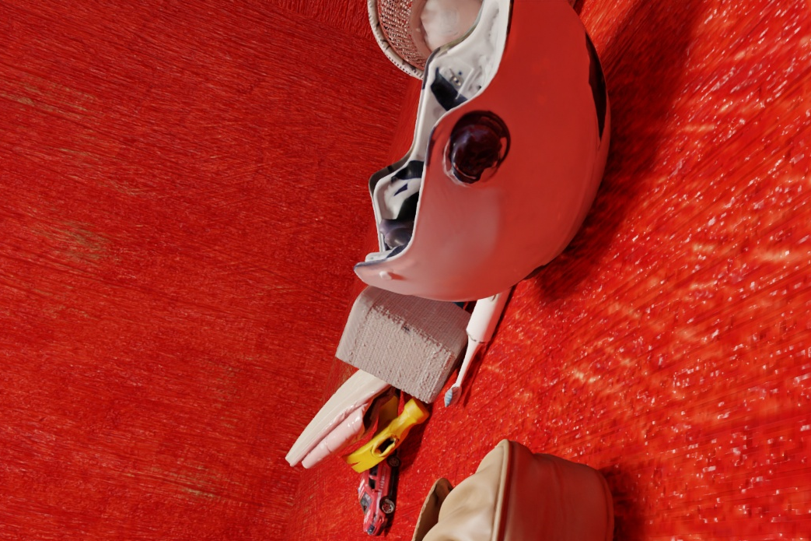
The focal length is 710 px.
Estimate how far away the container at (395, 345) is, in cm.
75.0
